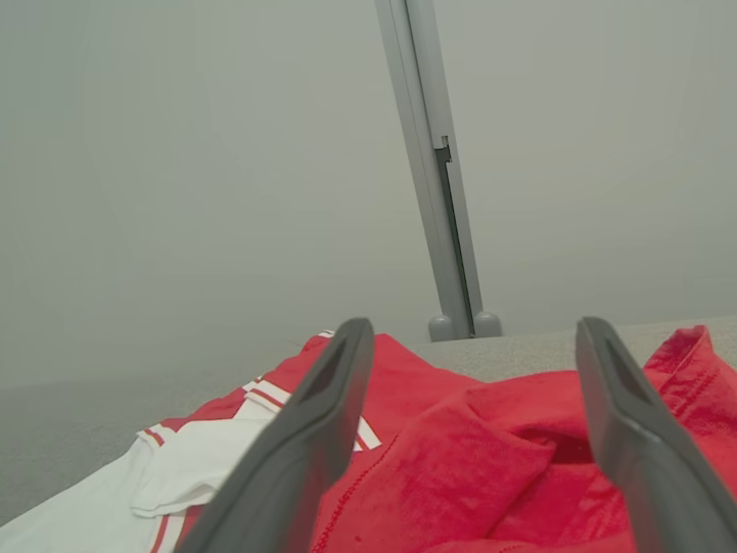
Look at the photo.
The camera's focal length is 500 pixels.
| distance from camera to the garment at pixel (465, 480) | 22 cm |
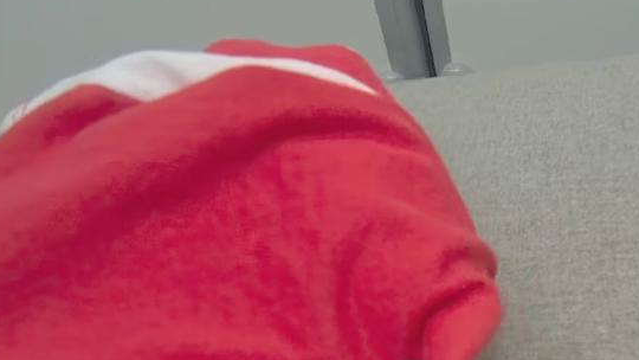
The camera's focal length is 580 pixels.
| distance from camera to the spot at pixel (231, 160) | 12 cm |
